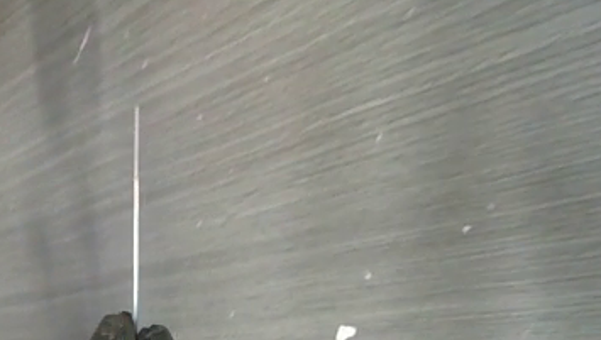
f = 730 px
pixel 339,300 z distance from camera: 31 cm
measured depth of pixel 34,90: 46 cm
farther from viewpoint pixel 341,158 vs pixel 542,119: Pixel 341,158
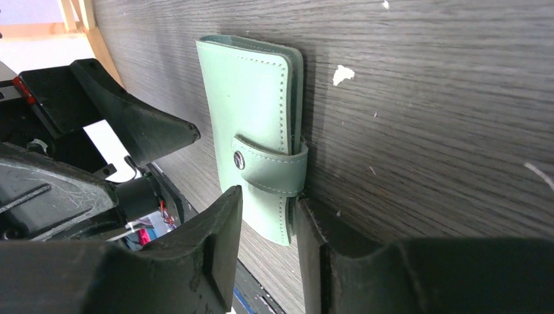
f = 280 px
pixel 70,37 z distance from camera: 46 cm
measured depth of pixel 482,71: 7 cm
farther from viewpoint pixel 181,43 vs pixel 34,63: Pixel 34,63
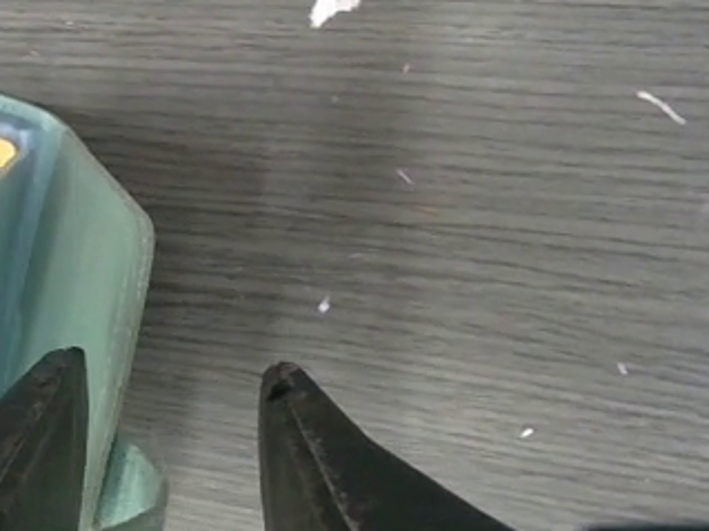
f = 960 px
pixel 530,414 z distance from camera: 21 cm
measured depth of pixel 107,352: 22 cm
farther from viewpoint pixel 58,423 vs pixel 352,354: Pixel 352,354
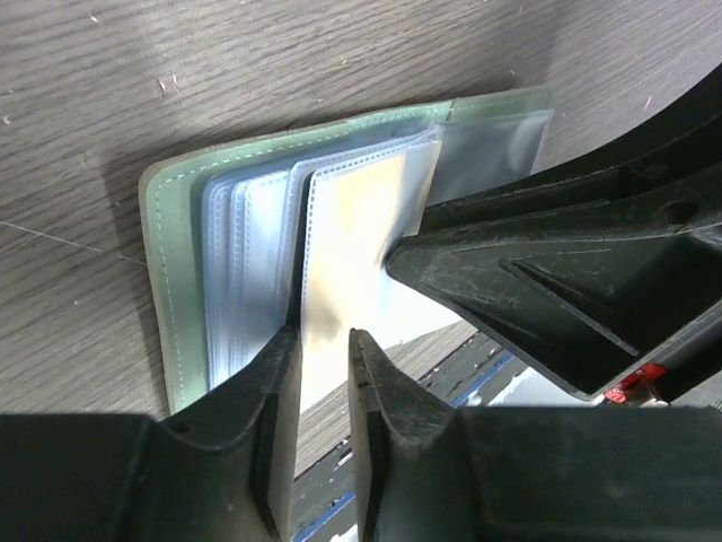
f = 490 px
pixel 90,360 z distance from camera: 12 cm
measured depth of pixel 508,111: 18 cm
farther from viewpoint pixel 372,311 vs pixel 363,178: Pixel 372,311
